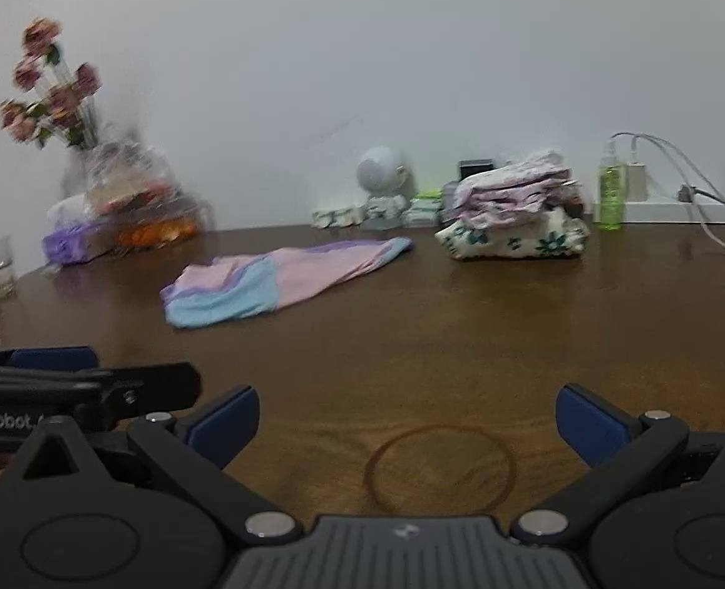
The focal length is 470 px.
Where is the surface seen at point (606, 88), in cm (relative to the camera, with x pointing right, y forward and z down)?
(36.5, 59.0, -31.3)

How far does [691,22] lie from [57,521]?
82.0 cm

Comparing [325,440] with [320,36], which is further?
[320,36]

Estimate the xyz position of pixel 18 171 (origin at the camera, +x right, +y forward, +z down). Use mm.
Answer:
(-1247, 1299, -414)

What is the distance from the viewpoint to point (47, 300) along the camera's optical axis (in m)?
0.657

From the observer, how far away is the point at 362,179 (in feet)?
2.467

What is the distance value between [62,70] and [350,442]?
103.2 cm

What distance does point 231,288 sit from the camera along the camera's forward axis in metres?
0.519

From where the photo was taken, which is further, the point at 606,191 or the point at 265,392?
the point at 606,191

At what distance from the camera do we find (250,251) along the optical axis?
2.446ft

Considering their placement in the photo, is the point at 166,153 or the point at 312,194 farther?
the point at 166,153

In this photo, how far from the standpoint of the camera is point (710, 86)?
0.512 metres

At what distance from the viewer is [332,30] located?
0.730 metres

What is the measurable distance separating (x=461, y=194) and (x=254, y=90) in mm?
544

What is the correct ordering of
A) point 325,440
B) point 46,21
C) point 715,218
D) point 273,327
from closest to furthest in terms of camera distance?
point 325,440 → point 273,327 → point 715,218 → point 46,21

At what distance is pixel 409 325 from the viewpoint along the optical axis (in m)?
0.400

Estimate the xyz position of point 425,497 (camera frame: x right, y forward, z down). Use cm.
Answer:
(2.9, 21.1, 9.9)

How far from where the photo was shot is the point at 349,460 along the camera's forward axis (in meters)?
0.247

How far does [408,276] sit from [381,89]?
39.6cm

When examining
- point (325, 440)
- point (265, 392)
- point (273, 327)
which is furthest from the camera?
point (273, 327)

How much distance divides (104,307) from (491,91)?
0.659 m

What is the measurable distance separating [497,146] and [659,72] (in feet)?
0.964

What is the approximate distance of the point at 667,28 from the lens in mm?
510
